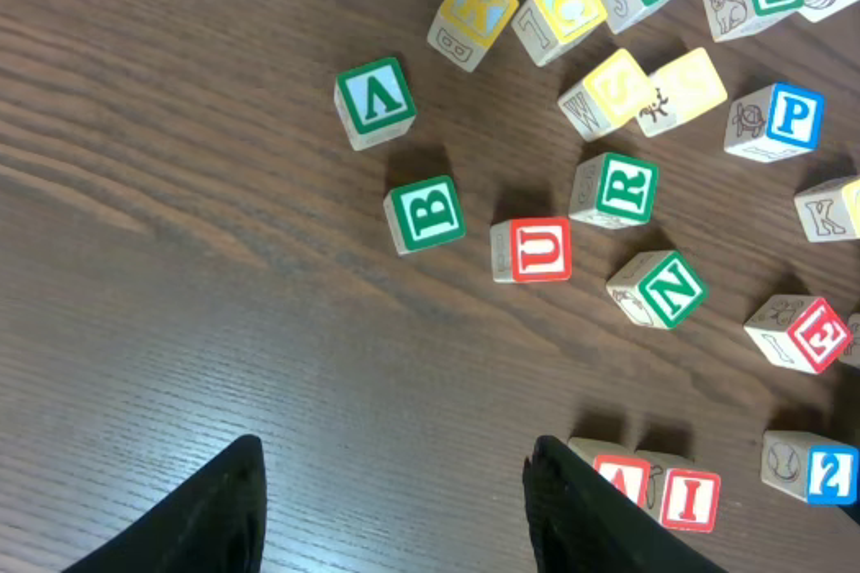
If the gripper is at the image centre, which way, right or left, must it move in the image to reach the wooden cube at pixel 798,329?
right
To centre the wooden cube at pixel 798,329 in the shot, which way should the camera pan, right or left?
right
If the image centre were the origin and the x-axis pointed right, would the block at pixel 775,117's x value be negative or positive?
positive
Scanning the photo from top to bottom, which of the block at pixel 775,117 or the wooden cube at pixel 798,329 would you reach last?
the wooden cube
